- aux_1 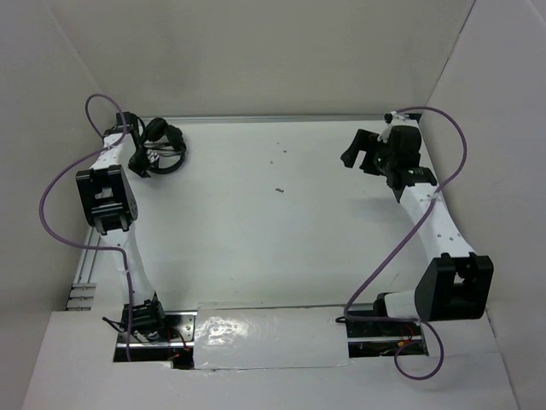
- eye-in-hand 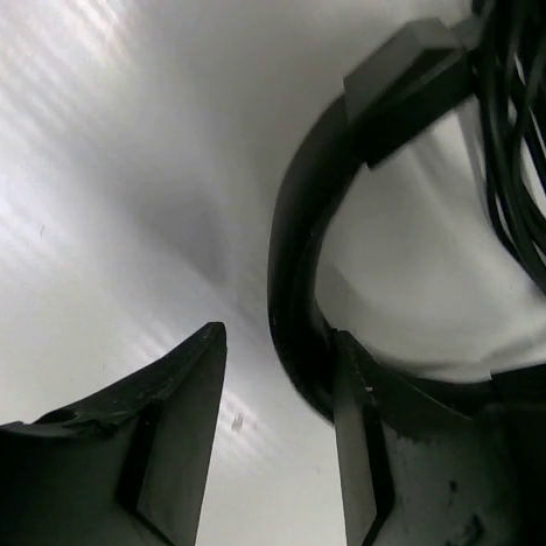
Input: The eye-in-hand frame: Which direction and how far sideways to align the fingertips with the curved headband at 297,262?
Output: right by 7 mm
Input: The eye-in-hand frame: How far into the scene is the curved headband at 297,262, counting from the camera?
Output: about 125 mm
